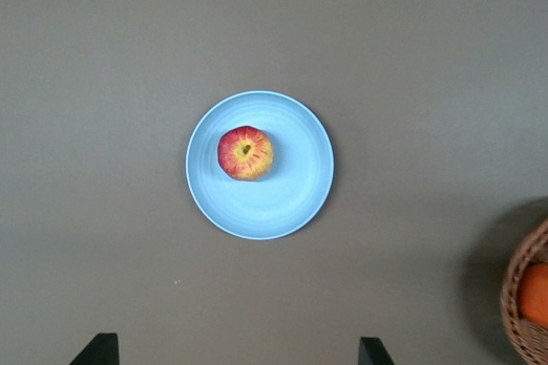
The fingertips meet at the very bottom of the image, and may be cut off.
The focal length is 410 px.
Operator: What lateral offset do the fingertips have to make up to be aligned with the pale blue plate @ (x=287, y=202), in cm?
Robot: 4.0cm to the right
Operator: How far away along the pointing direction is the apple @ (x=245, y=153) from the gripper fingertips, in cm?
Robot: about 35.0cm
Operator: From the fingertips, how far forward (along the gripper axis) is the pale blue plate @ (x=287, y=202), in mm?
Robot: about 402mm
